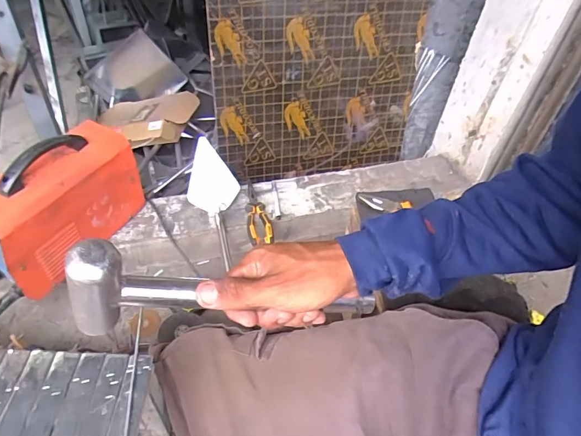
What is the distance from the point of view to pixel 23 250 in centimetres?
65.7

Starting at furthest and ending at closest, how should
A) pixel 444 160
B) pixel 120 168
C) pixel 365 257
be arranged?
1. pixel 444 160
2. pixel 120 168
3. pixel 365 257

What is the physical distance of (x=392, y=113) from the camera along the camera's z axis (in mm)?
1149

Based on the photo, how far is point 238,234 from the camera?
943mm

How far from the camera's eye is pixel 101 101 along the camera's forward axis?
5.000 ft

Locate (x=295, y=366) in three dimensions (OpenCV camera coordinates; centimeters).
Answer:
(0.5, 16.0, 43.1)

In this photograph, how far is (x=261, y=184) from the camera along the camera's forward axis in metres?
1.031

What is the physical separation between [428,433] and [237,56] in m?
0.854

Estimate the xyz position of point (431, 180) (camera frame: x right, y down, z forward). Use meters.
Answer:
(0.381, -0.102, 1.117)

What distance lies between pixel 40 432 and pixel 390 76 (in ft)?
3.477

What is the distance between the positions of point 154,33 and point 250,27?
3.217ft

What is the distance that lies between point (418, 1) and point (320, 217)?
58.2 centimetres

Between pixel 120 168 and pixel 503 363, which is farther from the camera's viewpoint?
pixel 120 168

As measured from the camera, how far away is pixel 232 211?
0.970 meters

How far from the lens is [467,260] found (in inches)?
13.50

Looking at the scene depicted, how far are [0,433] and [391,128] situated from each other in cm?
110.0

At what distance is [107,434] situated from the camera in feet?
1.125

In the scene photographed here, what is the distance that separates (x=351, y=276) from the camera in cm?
32.9

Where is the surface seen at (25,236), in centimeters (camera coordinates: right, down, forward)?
(-45.8, 3.2, 65.0)

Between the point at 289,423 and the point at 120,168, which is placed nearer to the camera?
the point at 289,423

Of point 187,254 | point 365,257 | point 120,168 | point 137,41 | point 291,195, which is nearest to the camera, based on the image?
point 365,257

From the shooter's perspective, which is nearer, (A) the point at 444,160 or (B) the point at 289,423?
(B) the point at 289,423

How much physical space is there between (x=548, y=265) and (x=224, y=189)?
28.65 inches
